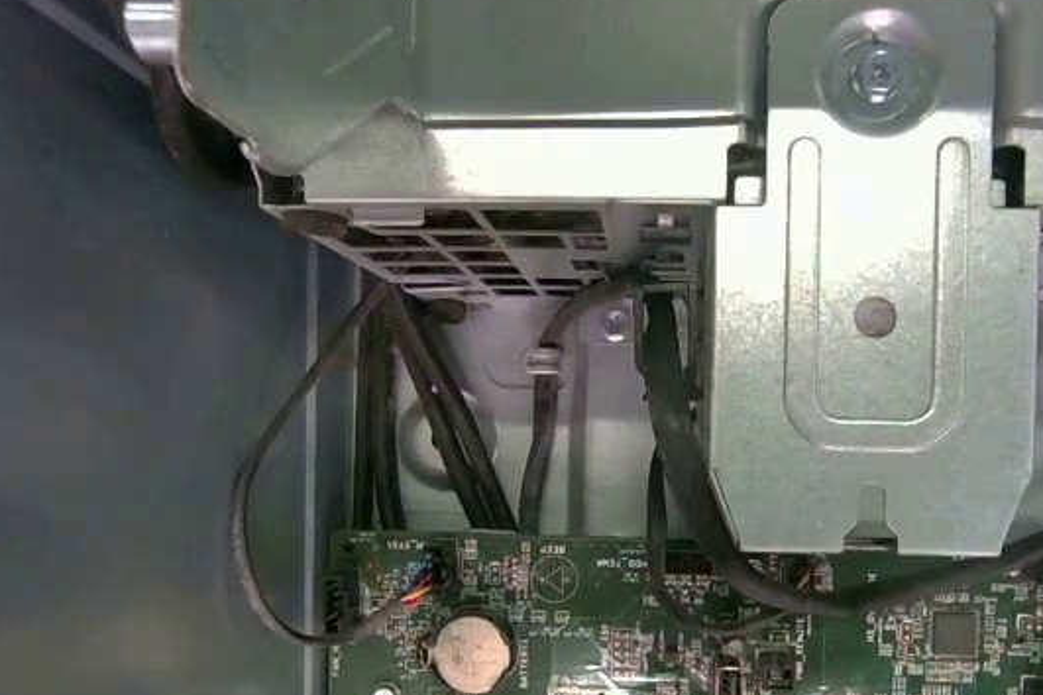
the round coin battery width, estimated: 2.0 cm
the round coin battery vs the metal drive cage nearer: The metal drive cage
